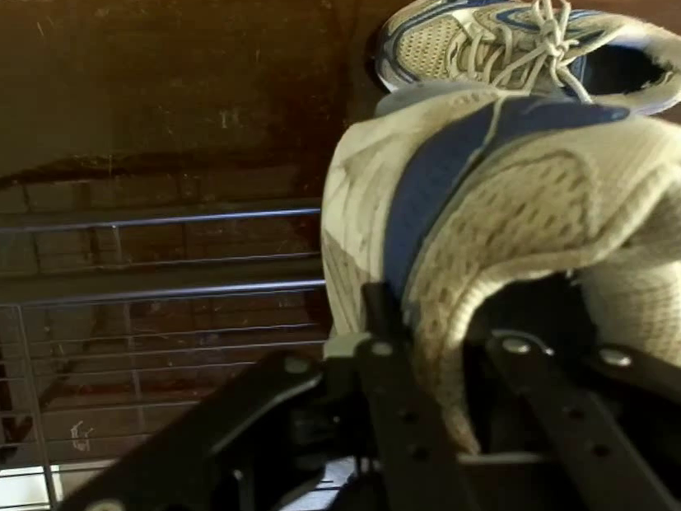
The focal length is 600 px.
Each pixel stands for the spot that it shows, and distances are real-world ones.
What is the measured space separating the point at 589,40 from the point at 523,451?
0.478m

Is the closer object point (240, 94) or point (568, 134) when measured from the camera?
point (568, 134)

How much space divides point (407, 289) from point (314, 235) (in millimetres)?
481

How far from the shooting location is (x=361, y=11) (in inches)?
22.21

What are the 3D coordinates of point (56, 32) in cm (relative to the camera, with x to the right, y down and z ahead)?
(-26.3, -20.7, 54.4)

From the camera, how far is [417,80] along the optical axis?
534 mm

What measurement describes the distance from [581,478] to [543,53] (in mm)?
479

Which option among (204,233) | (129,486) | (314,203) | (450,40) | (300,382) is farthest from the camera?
(204,233)

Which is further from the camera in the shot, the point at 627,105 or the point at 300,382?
the point at 627,105

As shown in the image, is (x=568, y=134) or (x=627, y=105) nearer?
(x=568, y=134)

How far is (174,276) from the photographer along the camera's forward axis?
0.288 m

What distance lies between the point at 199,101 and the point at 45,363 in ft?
1.078

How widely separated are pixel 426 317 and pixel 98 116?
0.520 metres

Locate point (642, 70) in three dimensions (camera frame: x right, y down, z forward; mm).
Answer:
(258, -159, 534)

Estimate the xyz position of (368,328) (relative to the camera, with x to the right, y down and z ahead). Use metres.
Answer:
(0.007, 0.018, 0.152)

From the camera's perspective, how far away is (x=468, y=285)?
5.23 inches

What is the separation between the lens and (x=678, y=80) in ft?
1.664

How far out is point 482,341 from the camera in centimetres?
13.5

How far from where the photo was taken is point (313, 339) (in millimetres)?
655

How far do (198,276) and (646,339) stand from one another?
0.202 m

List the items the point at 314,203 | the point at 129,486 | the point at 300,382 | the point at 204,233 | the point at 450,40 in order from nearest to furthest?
1. the point at 129,486
2. the point at 300,382
3. the point at 314,203
4. the point at 450,40
5. the point at 204,233

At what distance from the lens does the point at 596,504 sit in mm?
78

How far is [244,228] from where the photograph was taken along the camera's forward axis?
2.024 feet
